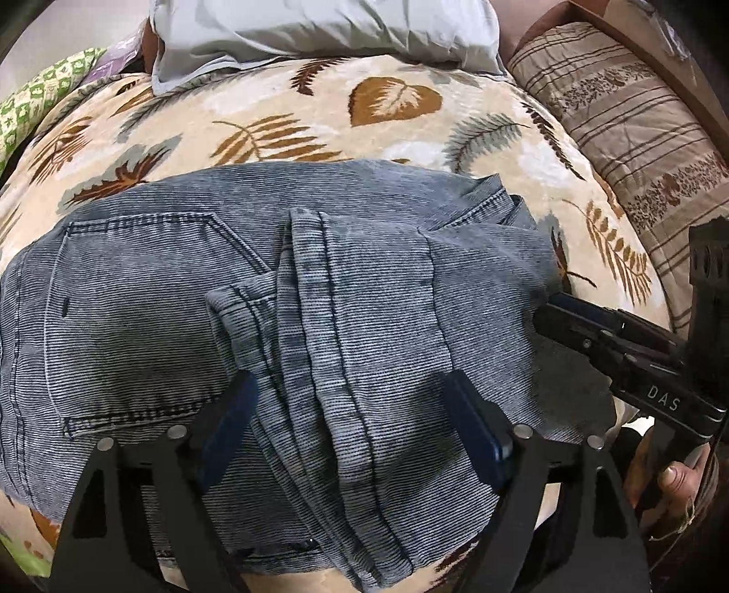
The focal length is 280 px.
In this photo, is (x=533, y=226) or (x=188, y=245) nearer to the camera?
(x=188, y=245)

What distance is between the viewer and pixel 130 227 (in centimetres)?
11.1

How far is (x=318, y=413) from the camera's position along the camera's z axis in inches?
4.17

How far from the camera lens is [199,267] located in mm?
121

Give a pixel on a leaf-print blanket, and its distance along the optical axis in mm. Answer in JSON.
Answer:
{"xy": [283, 122], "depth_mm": 228}

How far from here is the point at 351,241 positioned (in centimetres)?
12.5

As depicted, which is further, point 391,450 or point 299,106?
point 299,106

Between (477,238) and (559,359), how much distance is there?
9.2 cm

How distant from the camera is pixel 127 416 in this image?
8.3 centimetres

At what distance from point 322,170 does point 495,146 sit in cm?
23.5

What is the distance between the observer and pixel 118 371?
8.7cm

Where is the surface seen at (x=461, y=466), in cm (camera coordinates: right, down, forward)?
(4.9, 7.4, 10.0)

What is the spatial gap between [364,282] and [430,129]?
0.746 feet

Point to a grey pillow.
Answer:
[318,27]

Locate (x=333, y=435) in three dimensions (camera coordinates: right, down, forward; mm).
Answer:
(-7, 53, 100)

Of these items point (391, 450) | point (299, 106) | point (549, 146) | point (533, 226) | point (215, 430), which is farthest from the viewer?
point (549, 146)

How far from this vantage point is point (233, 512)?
8.3 centimetres

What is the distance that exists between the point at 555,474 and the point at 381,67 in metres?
0.468

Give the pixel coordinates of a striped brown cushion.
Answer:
(638, 136)

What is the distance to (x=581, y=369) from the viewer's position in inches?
5.20
